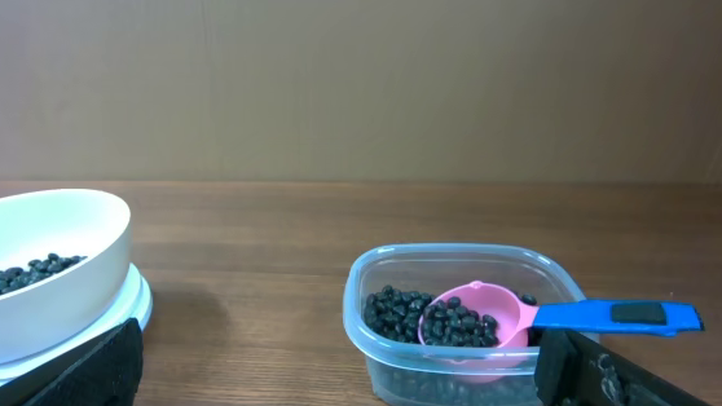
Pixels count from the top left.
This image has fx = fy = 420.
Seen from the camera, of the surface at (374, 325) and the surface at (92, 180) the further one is the surface at (92, 180).
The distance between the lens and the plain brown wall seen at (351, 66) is 56.4 centimetres.
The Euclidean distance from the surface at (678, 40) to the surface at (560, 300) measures 45.1 centimetres.
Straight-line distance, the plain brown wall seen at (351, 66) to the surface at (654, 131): 43.5 centimetres.
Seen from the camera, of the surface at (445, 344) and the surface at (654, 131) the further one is the surface at (654, 131).
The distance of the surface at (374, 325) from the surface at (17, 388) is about 26.1 centimetres.
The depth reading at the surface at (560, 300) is 30.6 centimetres.
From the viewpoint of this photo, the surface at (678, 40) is 54.2 centimetres away.
